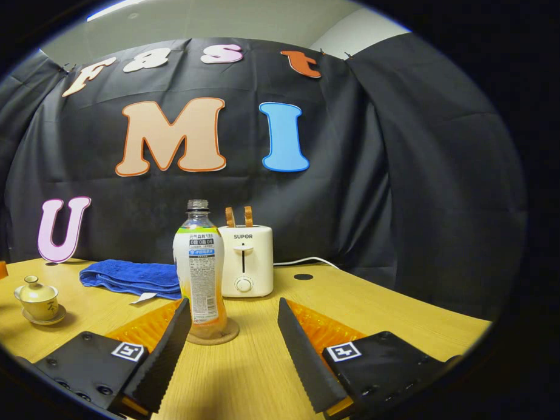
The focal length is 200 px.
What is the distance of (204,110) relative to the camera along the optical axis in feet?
1.78

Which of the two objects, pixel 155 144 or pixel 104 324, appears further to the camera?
pixel 155 144

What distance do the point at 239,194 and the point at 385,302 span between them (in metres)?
0.54

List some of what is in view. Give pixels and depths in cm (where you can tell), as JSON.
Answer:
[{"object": "white toaster", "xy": [246, 261], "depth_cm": 37.1}, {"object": "wooden table", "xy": [384, 310], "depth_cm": 29.2}, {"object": "clear bottle", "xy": [200, 267]}, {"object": "folded blue towel", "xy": [129, 277], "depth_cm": 34.3}, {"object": "cream teacup", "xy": [37, 301]}, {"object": "round coaster", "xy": [216, 338], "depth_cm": 20.3}]

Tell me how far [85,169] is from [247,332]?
2.615 ft

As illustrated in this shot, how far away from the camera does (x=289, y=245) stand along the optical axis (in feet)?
2.14

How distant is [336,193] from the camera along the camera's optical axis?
677 mm

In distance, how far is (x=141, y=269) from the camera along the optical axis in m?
0.40

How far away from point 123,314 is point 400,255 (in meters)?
0.86

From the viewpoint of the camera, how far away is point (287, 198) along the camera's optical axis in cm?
65.0

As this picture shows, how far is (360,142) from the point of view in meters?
0.71

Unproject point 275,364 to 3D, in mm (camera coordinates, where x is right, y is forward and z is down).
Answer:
(8, 164, 208)

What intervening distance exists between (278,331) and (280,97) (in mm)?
803

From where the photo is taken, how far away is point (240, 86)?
0.59m

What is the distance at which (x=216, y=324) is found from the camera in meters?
0.20

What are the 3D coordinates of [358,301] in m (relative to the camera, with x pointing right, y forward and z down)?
(0.178, 0.351, 0.212)

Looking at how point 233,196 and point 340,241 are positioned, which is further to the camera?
point 340,241

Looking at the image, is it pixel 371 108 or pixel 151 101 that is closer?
pixel 151 101
